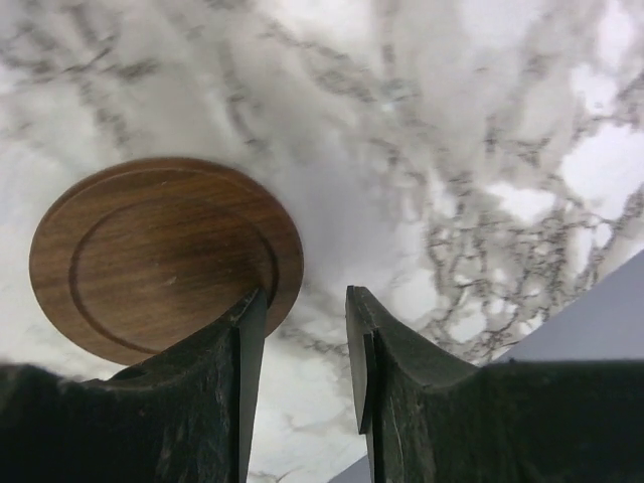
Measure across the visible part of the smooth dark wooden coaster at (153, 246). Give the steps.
Actual size: about 8.9 cm
Opposite edges: (32, 284), (294, 227)
Apparent size = sqrt((294 - 32)^2 + (284 - 227)^2) = 268 px
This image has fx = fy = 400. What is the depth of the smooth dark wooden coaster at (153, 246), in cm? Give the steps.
Distance = focal length * actual size / apparent size = 400 * 8.9 / 268 = 13.3 cm
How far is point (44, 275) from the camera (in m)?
0.128
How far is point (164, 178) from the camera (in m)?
0.122
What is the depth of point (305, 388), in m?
0.200
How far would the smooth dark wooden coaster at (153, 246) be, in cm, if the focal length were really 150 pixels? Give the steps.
Distance = focal length * actual size / apparent size = 150 * 8.9 / 268 = 5.0 cm
